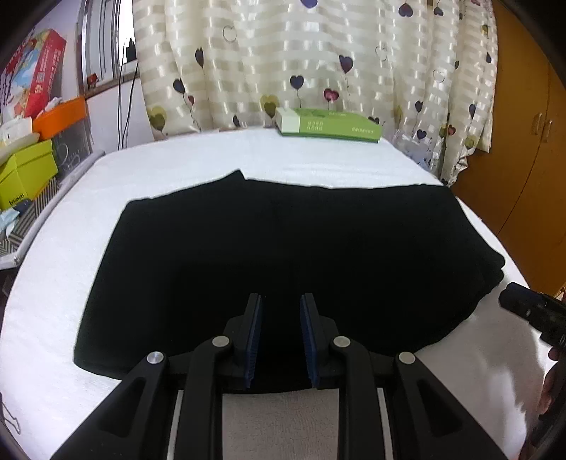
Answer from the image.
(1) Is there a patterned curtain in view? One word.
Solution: Yes
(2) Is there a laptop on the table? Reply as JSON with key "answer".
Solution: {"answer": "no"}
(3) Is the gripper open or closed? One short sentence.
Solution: The gripper is open.
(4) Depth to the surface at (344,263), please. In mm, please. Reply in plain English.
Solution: I'd say 173 mm.
